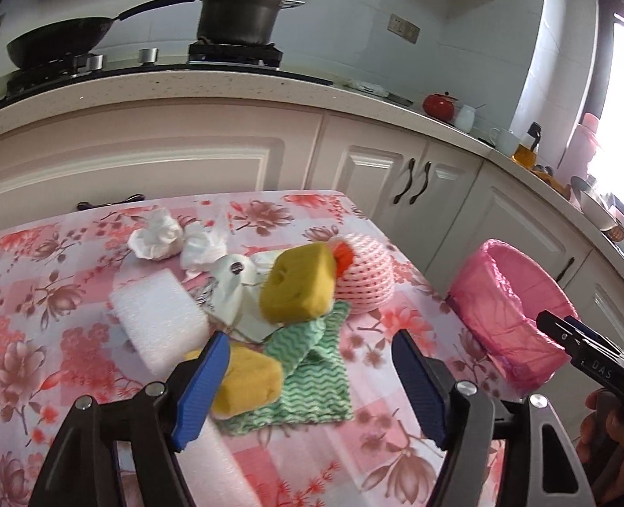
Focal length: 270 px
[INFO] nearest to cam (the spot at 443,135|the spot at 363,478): spot at 363,478
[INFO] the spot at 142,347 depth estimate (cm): 15
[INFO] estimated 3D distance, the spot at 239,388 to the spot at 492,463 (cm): 27
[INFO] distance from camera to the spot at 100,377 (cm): 16
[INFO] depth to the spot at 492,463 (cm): 17
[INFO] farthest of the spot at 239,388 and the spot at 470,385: spot at 239,388
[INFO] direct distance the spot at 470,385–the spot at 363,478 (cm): 16
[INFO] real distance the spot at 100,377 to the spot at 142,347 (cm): 7
